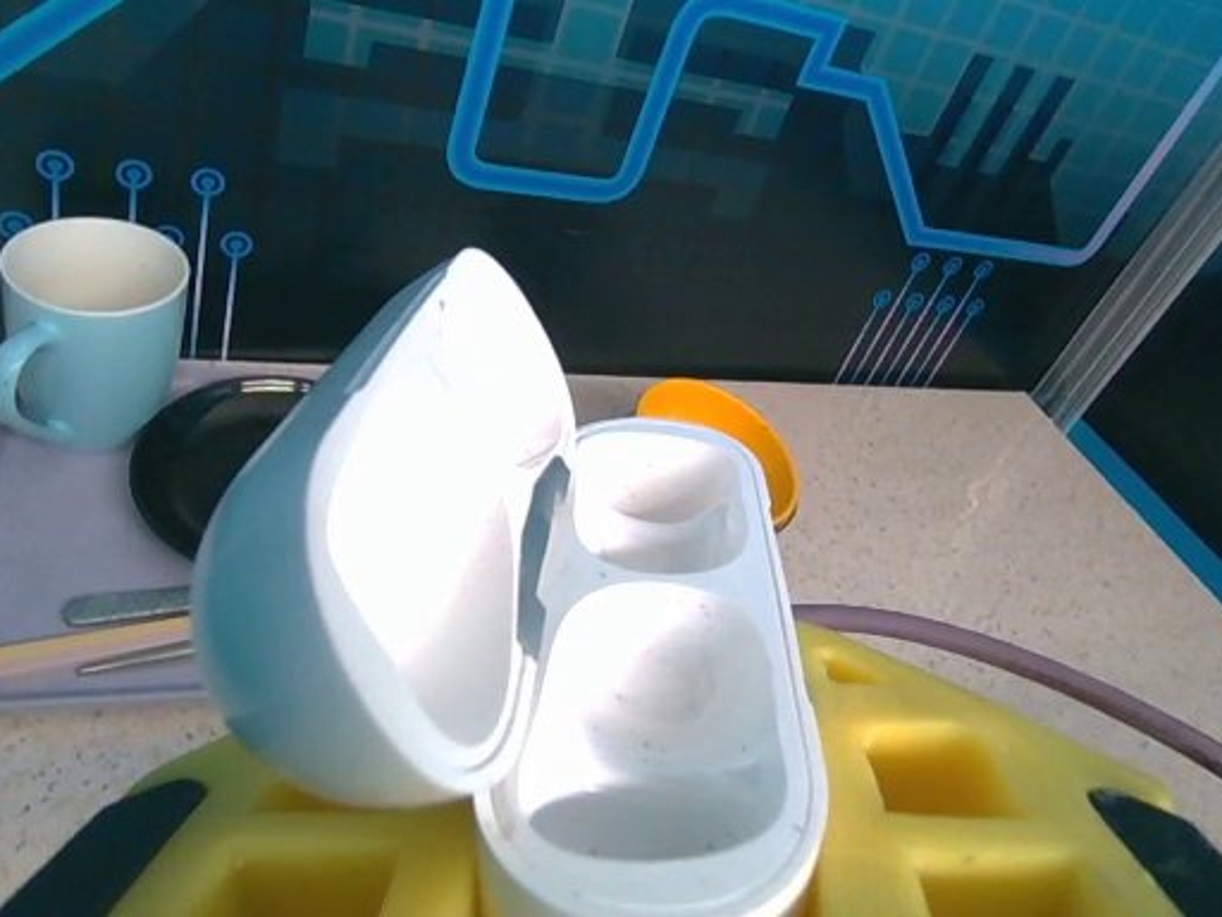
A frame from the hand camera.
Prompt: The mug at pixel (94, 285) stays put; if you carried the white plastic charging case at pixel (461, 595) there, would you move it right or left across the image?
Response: left

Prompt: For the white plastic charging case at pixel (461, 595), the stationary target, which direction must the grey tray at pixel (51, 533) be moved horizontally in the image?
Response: right

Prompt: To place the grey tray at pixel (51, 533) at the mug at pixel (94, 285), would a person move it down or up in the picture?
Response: up

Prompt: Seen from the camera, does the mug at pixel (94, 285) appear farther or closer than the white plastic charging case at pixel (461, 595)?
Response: farther

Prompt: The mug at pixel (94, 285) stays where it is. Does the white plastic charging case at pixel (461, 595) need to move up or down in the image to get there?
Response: up

